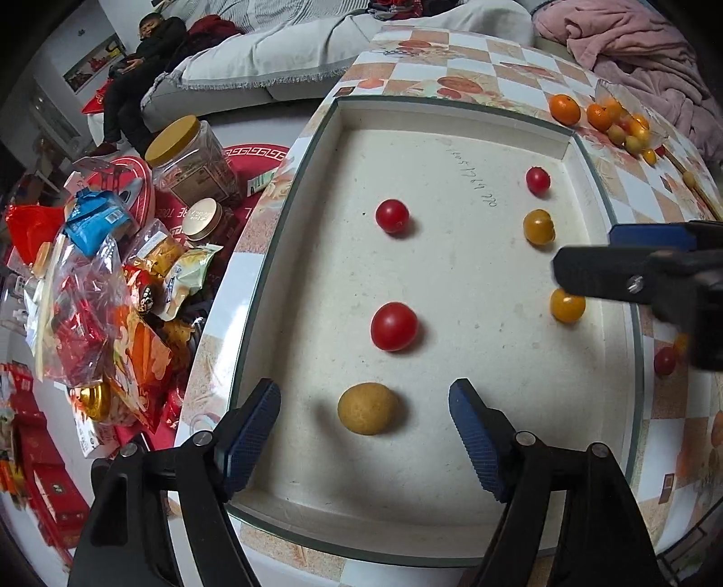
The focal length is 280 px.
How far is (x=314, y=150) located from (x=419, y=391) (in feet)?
0.535

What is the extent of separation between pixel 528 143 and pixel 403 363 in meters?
0.213

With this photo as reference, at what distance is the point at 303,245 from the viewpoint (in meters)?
0.168

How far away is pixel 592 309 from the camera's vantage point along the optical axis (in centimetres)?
13.5

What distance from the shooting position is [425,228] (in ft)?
0.539

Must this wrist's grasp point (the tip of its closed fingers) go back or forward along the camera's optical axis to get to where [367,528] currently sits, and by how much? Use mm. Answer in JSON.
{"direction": "back", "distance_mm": 25}

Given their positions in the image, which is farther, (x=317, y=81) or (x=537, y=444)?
(x=317, y=81)

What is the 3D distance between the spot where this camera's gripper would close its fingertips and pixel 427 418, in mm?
38

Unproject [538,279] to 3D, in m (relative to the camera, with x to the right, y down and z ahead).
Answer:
(0.106, -0.018, 0.145)

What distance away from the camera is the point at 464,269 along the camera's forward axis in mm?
152

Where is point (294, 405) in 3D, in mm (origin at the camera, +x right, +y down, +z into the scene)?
(-37, 52, 140)

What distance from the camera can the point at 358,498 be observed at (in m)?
0.120

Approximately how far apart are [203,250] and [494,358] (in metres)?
0.370

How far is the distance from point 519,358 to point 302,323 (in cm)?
12.2

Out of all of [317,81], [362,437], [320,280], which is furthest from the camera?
[317,81]

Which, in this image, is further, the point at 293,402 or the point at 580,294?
the point at 293,402

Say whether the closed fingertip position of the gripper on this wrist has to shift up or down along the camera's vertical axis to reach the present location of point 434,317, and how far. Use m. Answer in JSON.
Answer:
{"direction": "up", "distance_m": 0.030}

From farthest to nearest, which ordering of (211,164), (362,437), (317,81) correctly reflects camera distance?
(317,81) > (211,164) > (362,437)

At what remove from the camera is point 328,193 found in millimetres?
184

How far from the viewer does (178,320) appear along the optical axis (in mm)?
302

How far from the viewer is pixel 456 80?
9.19 inches

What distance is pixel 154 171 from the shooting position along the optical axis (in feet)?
1.000

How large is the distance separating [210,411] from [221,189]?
395mm

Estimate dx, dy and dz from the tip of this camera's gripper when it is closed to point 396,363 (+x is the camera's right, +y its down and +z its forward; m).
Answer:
(0.017, -0.007, 0.010)

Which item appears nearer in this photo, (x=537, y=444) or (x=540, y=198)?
(x=537, y=444)

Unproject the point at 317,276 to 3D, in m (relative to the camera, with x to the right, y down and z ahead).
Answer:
(-0.028, -0.019, 0.163)

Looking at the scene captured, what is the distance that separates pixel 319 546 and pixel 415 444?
2.71 inches
